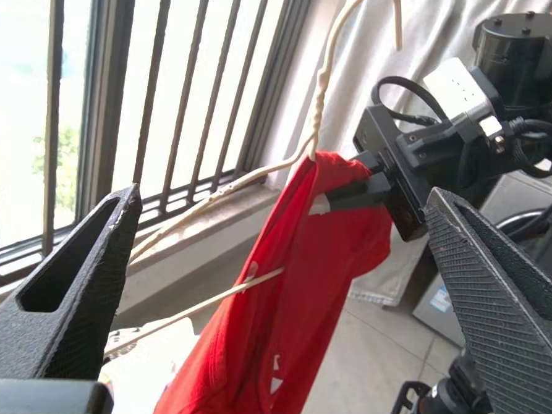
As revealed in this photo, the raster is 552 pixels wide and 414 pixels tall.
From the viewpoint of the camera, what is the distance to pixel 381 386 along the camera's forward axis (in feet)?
4.619

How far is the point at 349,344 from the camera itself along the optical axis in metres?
1.550

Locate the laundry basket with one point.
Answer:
(131, 351)

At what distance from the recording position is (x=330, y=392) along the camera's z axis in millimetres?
1332

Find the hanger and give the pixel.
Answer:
(322, 80)

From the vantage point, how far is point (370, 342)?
5.207 ft
